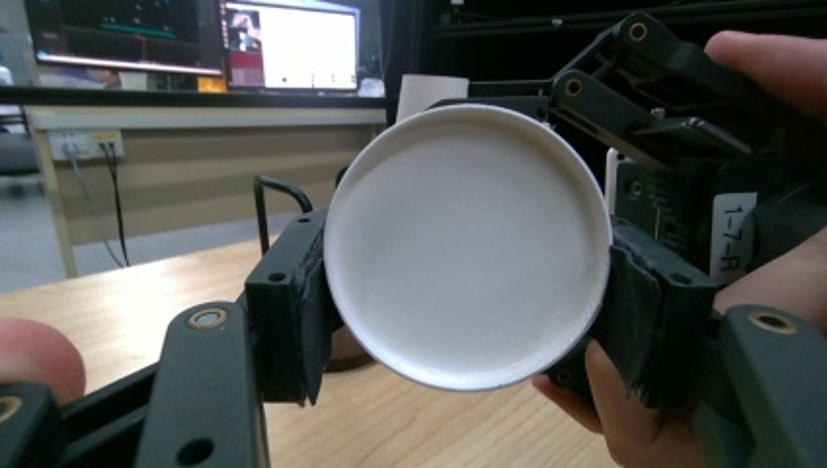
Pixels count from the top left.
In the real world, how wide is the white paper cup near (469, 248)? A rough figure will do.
Measured across, the white paper cup near (469, 248) comes to 6 centimeters.
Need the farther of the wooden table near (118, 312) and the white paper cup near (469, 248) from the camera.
Between the white paper cup near (469, 248) and the wooden table near (118, 312), the one that lies farther from the camera is the wooden table.
